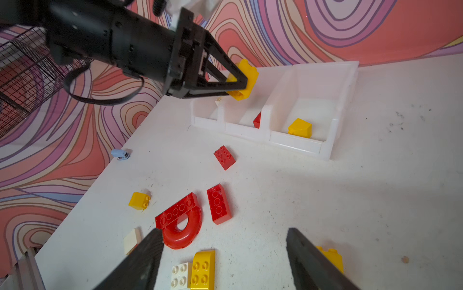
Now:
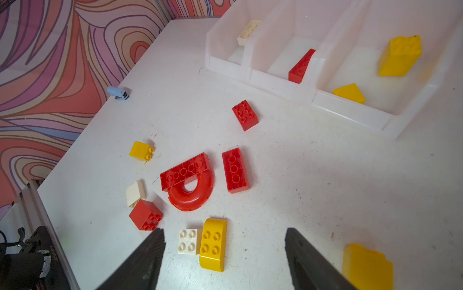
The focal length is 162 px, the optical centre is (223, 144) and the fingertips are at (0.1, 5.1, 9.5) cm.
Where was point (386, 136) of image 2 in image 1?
[324, 158]
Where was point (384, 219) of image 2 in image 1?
[337, 224]
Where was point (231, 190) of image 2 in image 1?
[215, 220]
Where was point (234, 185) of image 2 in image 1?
[217, 216]
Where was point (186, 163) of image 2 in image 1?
[178, 203]
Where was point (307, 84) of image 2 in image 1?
[264, 128]
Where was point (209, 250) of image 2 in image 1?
[199, 280]
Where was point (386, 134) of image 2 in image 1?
[322, 156]
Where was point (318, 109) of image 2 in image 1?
[275, 145]
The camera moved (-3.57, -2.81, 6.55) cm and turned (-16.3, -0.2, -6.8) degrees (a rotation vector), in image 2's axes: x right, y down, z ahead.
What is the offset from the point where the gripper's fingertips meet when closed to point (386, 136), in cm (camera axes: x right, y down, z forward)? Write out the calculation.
Match in image 1: (324, 158)
Lens distortion: small
Without the rotation = (324, 158) rotated by (16.3, 0.2, 6.8) degrees = (326, 124)
Disparity in x = 326 - 386 = -60 px
Pixels from centre = 326 - 223 = 103 px
Depth = (focal length · move right - pixels from centre · move ahead) / disparity = (162 · (-3.57) - 103 · 6.55) / (-60) = (-578.34 - 674.65) / (-60) = -1252.99 / (-60) = 20.9 cm
Right of the camera ≈ 21.2 cm
Down from the camera ≈ -0.9 cm
From the fingertips = (right, down, depth) - fingertips = (21.2, -0.9, 20.9) - (0.1, 5.1, 9.5) = (21.1, -6.0, 11.4) cm
Between the fingers? no
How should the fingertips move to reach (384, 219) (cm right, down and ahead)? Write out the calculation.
Match in image 1: (337, 224)
Lens distortion: small
Without the rotation = (337, 224) rotated by (16.3, 0.2, 6.8) degrees = (320, 184)
Disparity in x = 320 - 384 = -64 px
Pixels from centre = 320 - 223 = 97 px
Depth = (focal length · move right - pixels from centre · move ahead) / disparity = (162 · (-3.57) - 97 · 6.55) / (-64) = (-578.34 - 635.35) / (-64) = -1213.69 / (-64) = 19.0 cm
Right of the camera ≈ 18.9 cm
Down from the camera ≈ 8.2 cm
From the fingertips = (right, down, depth) - fingertips = (18.9, 8.2, 19.0) - (0.1, 5.1, 9.5) = (18.8, 3.1, 9.5) cm
Between the fingers? no
